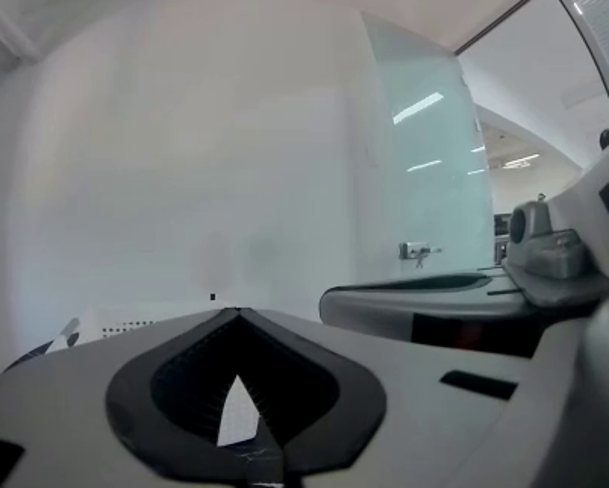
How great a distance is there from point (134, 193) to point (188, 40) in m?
0.809

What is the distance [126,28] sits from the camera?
58.4 cm

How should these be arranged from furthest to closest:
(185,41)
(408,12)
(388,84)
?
(408,12)
(388,84)
(185,41)

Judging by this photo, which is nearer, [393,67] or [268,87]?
[268,87]

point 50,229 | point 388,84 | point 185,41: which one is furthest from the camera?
point 388,84

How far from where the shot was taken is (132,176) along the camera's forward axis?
0.717 meters

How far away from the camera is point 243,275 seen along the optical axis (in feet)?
3.028

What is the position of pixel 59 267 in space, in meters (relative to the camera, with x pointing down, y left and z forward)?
(0.164, 1.001, 0.629)

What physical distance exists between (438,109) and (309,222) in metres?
1.059

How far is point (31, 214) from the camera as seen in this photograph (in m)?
0.544

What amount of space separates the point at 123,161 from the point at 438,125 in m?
1.653

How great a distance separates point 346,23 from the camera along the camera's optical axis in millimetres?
1009

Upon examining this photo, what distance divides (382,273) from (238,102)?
41.06 inches

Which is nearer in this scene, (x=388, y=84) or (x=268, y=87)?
(x=268, y=87)

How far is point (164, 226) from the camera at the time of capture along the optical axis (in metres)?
0.788

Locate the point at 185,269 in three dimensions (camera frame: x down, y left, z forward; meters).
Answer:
(0.115, 0.462, 0.836)

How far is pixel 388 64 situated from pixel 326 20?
0.439 m

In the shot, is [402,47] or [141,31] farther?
[402,47]

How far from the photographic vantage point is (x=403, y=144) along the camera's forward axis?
3.644 feet

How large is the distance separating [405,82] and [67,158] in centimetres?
178.0

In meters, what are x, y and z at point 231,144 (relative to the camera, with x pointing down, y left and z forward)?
(-0.411, 0.293, 0.853)

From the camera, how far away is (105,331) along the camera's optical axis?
1.268 ft

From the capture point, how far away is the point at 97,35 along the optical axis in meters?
0.528
